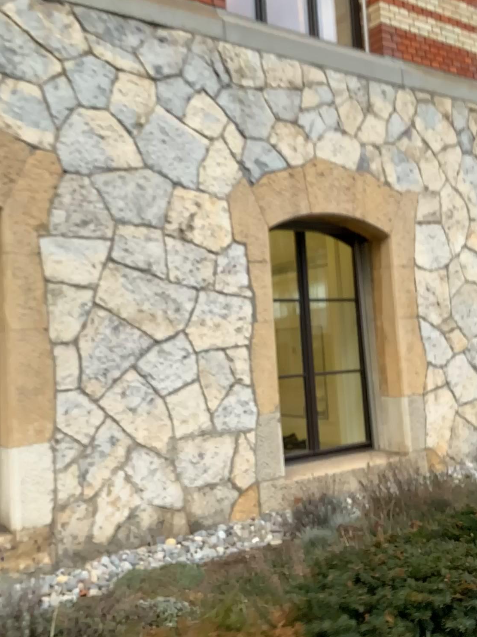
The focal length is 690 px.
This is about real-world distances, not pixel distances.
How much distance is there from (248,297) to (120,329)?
103 centimetres

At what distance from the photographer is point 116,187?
14.3 ft

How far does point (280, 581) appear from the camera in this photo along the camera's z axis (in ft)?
5.07

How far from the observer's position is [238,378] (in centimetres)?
486

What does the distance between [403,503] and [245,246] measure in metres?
2.04

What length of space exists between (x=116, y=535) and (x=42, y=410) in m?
0.89

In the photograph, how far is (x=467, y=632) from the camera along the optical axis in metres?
1.44

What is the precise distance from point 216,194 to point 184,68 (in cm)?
90

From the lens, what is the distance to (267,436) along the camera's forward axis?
195 inches

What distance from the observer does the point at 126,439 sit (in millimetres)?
4304

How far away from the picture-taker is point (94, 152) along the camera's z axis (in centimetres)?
430

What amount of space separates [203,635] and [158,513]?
3062 mm

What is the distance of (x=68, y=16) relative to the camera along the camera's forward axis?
4243 millimetres

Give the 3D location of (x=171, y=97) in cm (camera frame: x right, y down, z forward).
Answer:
(-46, -151, 467)

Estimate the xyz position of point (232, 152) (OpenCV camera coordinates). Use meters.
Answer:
(-0.04, -1.20, 4.94)

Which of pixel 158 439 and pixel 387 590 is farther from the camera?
pixel 158 439

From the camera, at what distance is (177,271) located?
4611 millimetres

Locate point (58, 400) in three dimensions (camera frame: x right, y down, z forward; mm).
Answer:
(-1071, 487, 4126)

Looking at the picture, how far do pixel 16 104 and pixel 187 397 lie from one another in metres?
2.12
